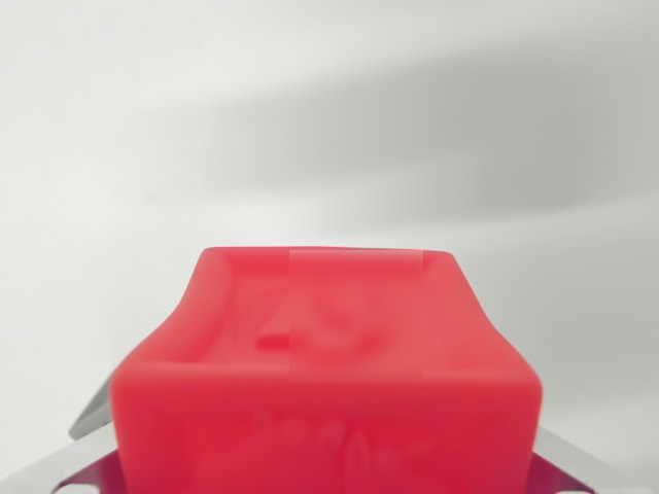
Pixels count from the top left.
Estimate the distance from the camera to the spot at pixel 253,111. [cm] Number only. 24.5
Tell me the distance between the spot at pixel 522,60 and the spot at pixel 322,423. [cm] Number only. 21.9
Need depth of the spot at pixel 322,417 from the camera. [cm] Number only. 6.8
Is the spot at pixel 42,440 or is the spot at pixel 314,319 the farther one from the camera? spot at pixel 42,440
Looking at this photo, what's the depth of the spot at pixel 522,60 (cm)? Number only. 23.8
